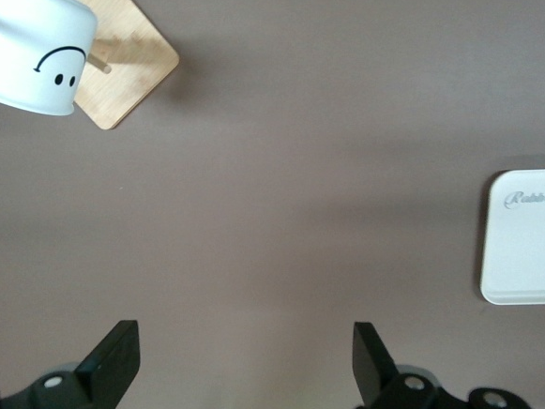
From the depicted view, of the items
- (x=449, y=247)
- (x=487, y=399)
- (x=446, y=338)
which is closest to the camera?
(x=487, y=399)

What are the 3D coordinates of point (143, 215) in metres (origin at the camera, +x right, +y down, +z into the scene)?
(-0.207, 0.017, 0.582)

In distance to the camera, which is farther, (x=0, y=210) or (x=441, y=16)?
(x=0, y=210)

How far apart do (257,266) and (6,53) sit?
434 millimetres

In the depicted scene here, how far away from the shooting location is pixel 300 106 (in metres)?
0.537

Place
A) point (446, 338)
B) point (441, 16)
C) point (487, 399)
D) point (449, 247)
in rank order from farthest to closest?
point (446, 338), point (449, 247), point (441, 16), point (487, 399)

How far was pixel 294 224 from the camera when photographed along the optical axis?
0.580 meters

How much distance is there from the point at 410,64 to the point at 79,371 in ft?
1.784

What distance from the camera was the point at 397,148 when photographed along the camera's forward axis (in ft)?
1.798

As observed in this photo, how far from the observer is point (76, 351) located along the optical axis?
25.34 inches

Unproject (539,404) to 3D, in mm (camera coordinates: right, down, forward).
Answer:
(472, 354, 644)

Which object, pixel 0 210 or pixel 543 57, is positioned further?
pixel 0 210

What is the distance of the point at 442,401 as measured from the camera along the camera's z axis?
102 mm

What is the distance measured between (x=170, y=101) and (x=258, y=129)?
0.138m

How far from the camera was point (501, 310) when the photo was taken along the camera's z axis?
604 millimetres

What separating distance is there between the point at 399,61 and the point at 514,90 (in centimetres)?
17.4

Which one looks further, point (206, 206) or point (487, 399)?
point (206, 206)

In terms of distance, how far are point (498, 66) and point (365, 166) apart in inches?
9.14

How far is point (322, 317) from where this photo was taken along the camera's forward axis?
2.021ft

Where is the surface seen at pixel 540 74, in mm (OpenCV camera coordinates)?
(383, -186, 518)

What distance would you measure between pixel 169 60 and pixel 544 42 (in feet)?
1.739

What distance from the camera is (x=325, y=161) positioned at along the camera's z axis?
0.555 m

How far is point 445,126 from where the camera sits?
1.766ft
